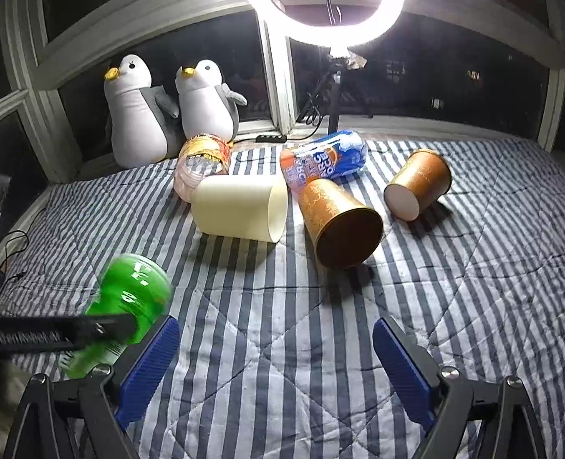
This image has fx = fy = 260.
pixel (469,322) z distance from camera: 18.8 centimeters
straight-line distance the cream cup at (240,209) to pixel (469,322): 26.1 centimeters
the green cup at (130,295) range from camera: 16.6 centimeters
the bedspread at (273,374)/the cream cup at (240,209) closer to camera: the bedspread
viewer distance to pixel (108,308): 15.2 centimeters
